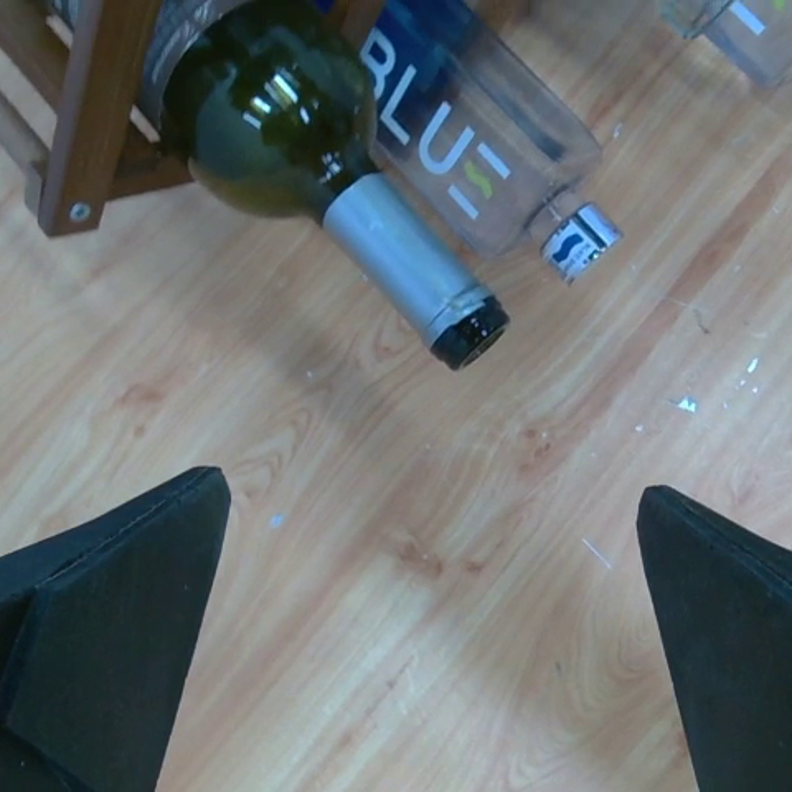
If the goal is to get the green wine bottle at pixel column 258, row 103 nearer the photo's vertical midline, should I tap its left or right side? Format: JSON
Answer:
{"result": "left"}
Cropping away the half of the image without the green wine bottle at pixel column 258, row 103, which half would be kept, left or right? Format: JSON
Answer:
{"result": "left"}
